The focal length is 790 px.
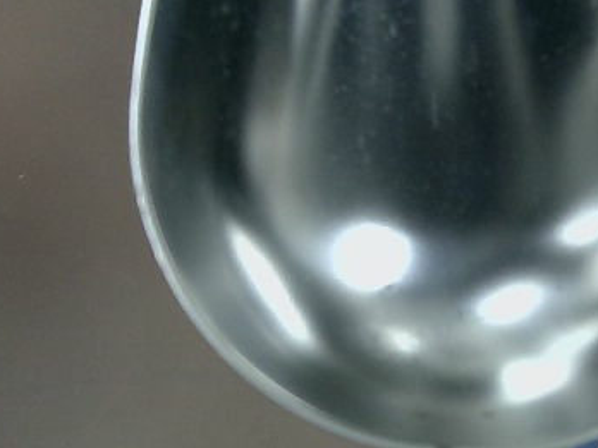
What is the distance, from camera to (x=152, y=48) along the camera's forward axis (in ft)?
0.505

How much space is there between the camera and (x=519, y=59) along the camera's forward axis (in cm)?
15.5

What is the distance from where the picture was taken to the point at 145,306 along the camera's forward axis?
0.369 metres

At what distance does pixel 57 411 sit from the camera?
1.211 ft

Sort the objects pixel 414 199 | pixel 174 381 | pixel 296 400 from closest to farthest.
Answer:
pixel 296 400, pixel 414 199, pixel 174 381

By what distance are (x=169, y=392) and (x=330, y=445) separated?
7.8cm

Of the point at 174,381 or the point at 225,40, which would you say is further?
the point at 174,381

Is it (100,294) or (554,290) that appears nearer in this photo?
(554,290)

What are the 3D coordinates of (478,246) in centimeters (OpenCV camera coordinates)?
(3.5, 0.4, 15.2)

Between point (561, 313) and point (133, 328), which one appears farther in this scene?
point (133, 328)

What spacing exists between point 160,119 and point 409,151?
0.047m

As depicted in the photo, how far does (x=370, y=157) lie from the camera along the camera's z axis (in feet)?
0.513

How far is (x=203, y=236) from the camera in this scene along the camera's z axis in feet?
0.487

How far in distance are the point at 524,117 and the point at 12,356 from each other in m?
0.287

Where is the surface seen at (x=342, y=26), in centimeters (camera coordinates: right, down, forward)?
(0.9, -3.9, 15.9)

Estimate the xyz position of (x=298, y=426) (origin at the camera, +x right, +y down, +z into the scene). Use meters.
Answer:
(-0.001, 0.095, 0.368)

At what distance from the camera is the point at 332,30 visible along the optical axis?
0.524ft

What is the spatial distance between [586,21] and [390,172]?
0.049 metres

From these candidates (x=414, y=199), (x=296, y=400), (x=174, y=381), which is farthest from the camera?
(x=174, y=381)

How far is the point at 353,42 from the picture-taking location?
159 mm

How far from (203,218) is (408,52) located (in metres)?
0.051

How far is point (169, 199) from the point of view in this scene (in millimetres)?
149

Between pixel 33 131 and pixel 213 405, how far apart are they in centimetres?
14.6
